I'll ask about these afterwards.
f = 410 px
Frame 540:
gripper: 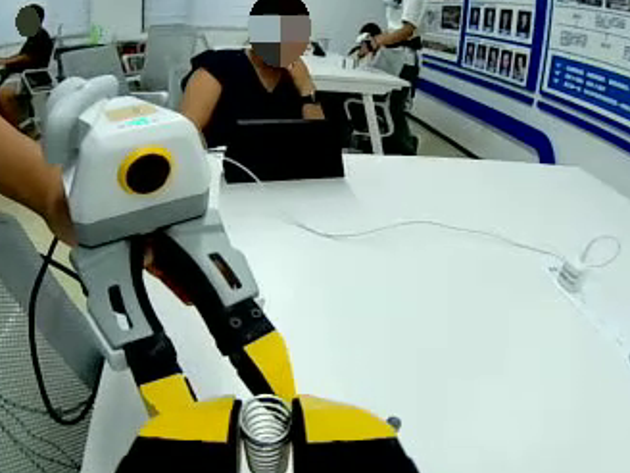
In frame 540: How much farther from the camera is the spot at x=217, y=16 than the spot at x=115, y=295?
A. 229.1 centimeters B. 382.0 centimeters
B
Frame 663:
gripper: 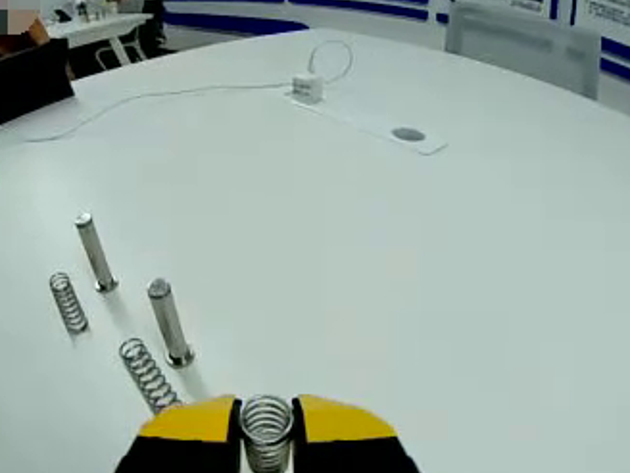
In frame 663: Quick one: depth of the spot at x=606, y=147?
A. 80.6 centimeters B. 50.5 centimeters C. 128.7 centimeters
B
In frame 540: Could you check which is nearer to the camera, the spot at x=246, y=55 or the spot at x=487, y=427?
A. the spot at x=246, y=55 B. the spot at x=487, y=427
B
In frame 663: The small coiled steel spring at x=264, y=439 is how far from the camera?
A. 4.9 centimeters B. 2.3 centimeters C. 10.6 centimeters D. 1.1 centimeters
C
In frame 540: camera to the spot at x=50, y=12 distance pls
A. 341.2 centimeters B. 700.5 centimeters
A
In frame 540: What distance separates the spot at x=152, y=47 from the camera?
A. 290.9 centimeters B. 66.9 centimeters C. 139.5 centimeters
A
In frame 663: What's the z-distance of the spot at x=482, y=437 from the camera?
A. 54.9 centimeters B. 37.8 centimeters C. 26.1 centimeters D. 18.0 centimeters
D
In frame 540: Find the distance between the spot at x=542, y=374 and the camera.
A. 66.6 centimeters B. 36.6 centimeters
B
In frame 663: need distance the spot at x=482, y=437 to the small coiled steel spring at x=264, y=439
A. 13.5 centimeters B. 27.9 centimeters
A
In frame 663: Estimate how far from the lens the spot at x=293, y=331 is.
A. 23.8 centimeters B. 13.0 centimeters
A
